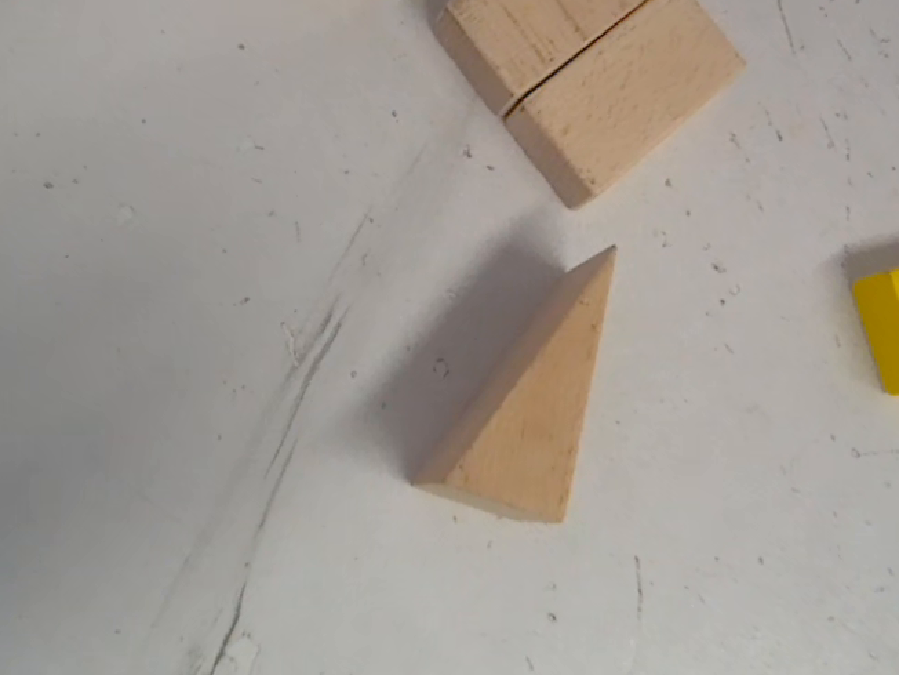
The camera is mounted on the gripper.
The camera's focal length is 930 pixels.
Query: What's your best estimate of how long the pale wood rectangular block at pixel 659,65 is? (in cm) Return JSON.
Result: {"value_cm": 6.1}
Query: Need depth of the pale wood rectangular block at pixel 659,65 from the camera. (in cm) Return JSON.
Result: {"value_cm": 24.1}
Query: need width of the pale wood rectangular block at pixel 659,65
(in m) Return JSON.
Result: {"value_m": 0.029}
